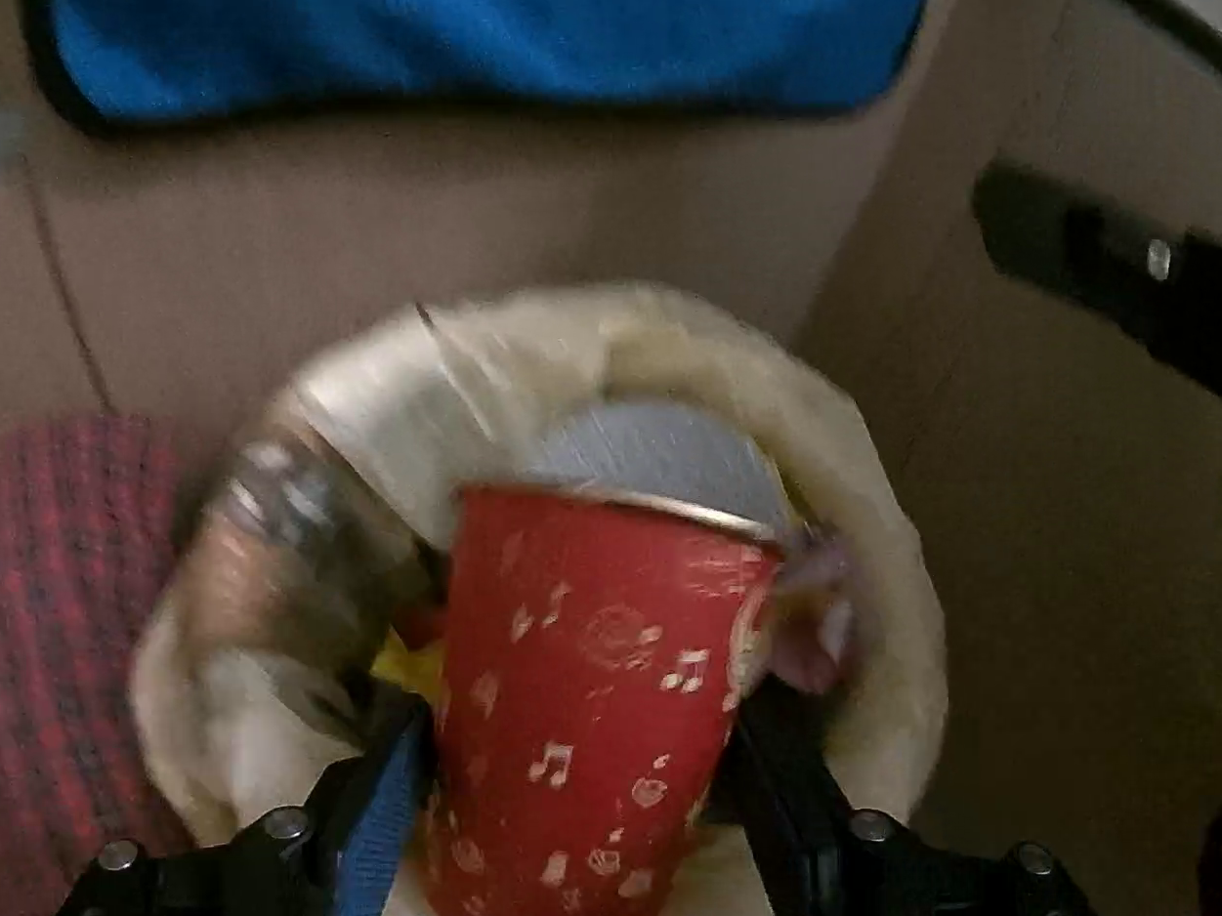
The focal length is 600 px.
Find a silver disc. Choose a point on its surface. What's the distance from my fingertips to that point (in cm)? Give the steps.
Where the fingertips would meet: pixel (574, 705), depth ≈ 13.1 cm
Silver disc: pixel (653, 456), depth ≈ 21.7 cm
Forward = object depth - fingertip depth = 21.7 - 13.1 = 8.6 cm
Right of the fingertips ≈ 2.9 cm
Down from the fingertips ≈ -6.8 cm
Straight-line distance = sqrt(forward^2 + right^2 + down^2) = sqrt(8.6^2 + 2.9^2 + (-6.8)^2) = 11.3 cm
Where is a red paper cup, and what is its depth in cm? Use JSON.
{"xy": [594, 710], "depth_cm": 8.4}
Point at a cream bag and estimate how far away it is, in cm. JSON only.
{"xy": [887, 515], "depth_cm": 19.7}
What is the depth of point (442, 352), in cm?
20.3
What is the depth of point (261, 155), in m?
0.14
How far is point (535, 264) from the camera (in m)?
0.24
